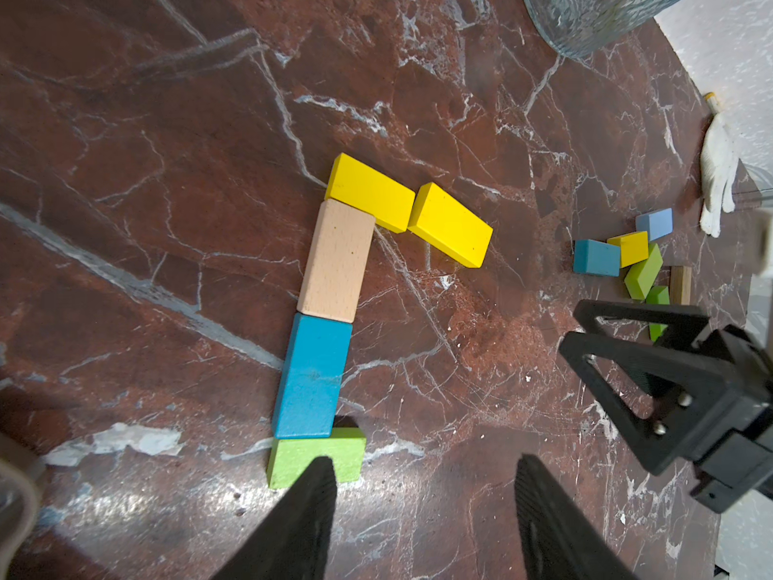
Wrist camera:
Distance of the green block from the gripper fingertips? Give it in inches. 4.3in.
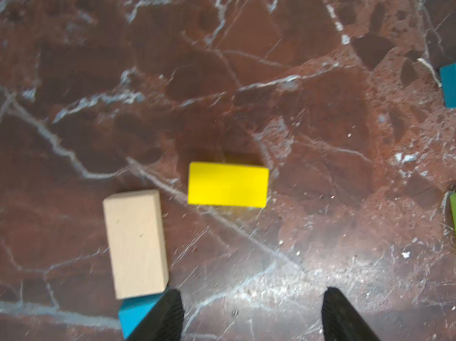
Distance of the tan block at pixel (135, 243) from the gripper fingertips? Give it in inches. 3.6in.
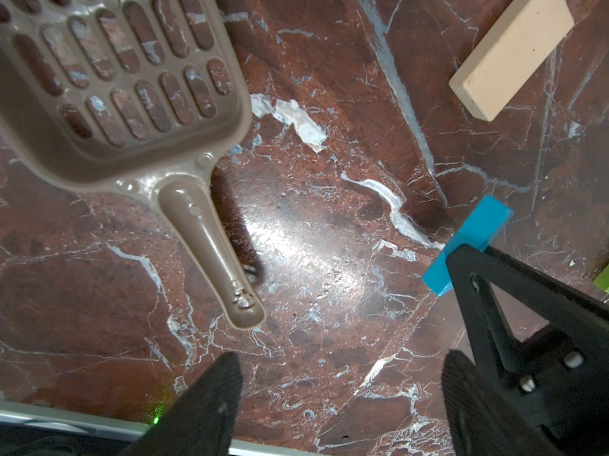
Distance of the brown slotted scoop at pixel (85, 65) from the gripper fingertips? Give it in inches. 5.8in.
